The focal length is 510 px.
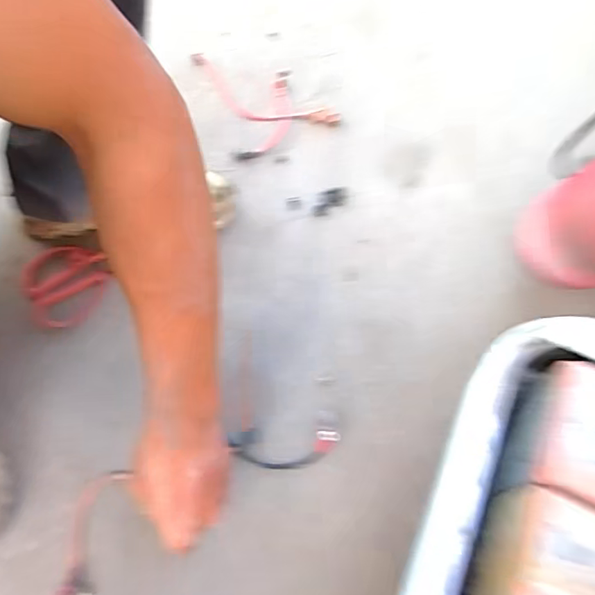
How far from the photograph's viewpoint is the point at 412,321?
0.624 m

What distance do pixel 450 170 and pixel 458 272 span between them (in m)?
0.151

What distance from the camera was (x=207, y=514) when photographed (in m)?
0.437

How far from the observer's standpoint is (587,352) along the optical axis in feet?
1.135

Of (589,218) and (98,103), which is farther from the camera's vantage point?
(589,218)

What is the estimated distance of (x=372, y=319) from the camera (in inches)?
24.58

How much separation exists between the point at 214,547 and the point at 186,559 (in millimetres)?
28

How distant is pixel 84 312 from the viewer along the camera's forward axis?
0.579 metres

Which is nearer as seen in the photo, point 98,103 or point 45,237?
point 98,103

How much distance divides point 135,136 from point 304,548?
17.19 inches

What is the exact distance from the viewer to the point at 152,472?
0.405 m

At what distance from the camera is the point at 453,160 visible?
71.2 cm

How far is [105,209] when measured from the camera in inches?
11.23

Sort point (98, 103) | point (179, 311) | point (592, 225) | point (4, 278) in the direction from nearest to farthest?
1. point (98, 103)
2. point (179, 311)
3. point (592, 225)
4. point (4, 278)

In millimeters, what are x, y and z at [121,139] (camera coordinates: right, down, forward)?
(-97, -87, 256)

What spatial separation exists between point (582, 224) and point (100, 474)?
513 mm

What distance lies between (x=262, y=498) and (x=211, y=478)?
13.4 cm

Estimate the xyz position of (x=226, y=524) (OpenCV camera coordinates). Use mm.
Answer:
(-76, 219, 537)

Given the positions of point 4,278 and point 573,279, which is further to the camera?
point 4,278

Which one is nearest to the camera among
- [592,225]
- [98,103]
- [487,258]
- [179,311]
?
[98,103]

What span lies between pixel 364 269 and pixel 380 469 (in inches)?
8.78

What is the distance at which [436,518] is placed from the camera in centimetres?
33.5

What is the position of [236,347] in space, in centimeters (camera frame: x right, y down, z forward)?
(-7.5, 5.3, 59.8)
